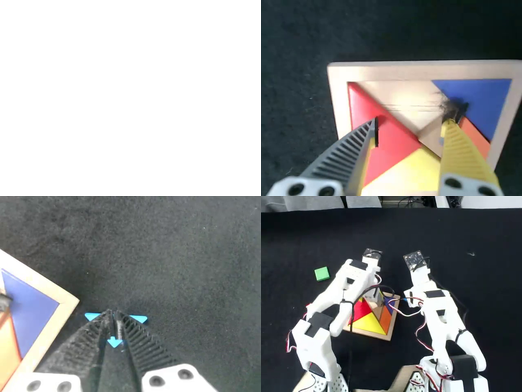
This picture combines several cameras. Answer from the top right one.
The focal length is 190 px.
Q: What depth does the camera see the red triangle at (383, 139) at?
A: 13.4 centimetres
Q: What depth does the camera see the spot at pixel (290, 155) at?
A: 14.4 centimetres
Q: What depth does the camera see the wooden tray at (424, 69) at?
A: 11.0 centimetres
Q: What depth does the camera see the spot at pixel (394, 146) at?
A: 13.6 centimetres
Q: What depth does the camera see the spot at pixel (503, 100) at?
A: 11.8 centimetres
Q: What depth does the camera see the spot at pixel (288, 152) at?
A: 14.3 centimetres
